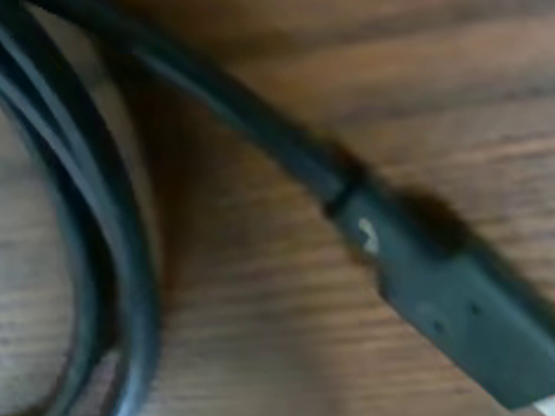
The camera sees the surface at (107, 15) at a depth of 7.6 centimetres.
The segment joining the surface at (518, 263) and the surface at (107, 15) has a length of 5.2 centimetres.
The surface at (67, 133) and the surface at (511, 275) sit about 5.2 centimetres from each other.
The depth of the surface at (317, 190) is 8.3 centimetres.
